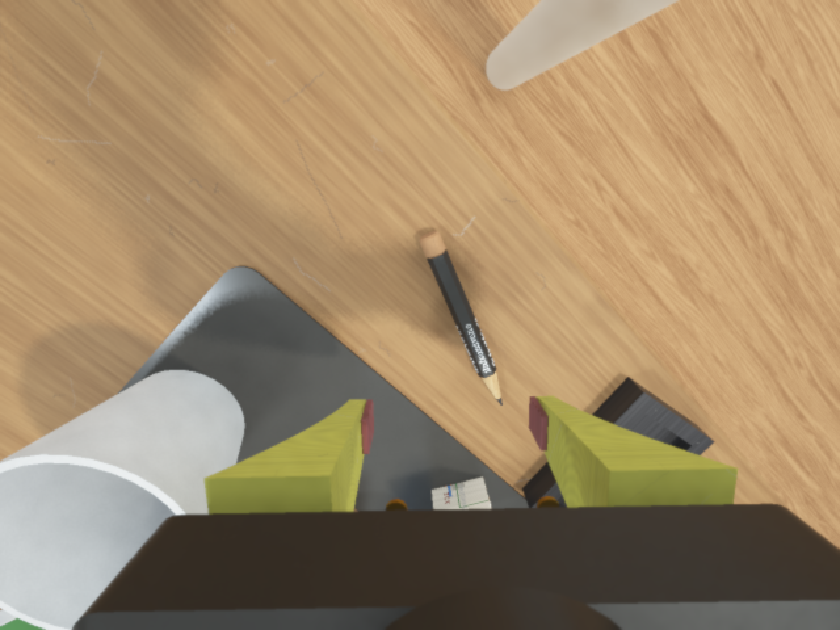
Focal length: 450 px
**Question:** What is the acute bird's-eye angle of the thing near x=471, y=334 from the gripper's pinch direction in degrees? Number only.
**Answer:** 68

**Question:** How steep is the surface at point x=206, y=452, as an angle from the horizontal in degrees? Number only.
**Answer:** 81

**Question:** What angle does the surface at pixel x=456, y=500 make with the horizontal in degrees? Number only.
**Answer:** 90

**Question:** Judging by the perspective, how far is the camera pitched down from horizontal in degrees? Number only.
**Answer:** 69

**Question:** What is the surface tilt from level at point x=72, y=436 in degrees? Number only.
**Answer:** 81

